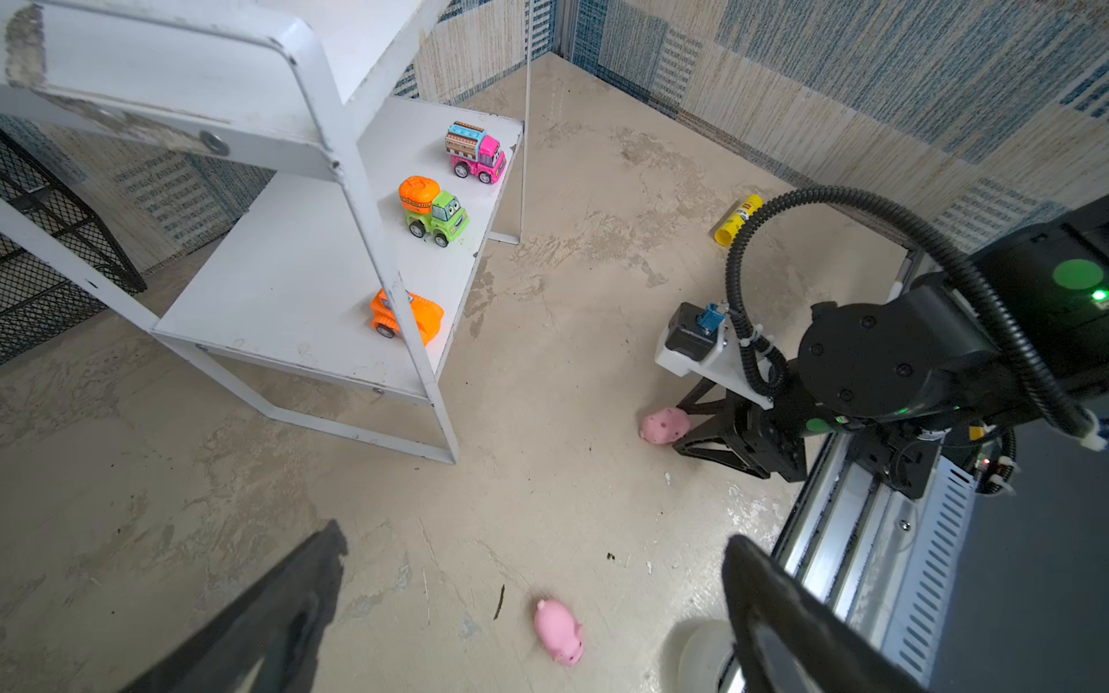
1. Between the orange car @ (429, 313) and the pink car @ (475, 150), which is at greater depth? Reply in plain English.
That would be the pink car.
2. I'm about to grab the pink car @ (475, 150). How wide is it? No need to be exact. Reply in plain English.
Around 0.05m across.
